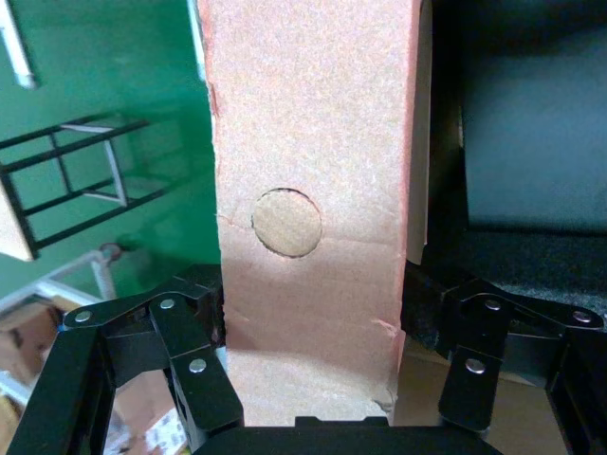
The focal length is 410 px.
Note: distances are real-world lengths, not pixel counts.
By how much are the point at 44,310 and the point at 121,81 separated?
84.2 centimetres

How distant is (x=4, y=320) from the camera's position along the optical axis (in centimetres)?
136.3

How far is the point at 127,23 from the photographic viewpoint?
1.260 meters

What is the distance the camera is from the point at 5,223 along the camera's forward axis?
1.101 m

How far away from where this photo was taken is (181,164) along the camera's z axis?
142.9 centimetres

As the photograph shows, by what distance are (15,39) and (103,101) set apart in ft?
1.583

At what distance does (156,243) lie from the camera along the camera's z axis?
171.4 cm

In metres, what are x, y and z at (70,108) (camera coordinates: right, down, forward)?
(-0.908, -0.465, 1.566)

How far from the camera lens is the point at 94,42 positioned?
4.464 ft

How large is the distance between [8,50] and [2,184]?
2.993 feet

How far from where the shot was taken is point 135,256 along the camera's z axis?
1838 mm

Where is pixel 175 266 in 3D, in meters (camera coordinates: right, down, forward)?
(-0.540, 0.167, 1.722)

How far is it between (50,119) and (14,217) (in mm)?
778

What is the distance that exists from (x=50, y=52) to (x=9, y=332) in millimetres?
1007

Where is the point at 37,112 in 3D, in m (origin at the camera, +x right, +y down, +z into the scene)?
(-1.117, -0.485, 1.678)

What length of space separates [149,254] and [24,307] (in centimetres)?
51.0

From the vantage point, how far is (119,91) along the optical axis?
1.404m

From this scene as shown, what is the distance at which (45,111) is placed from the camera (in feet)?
5.401
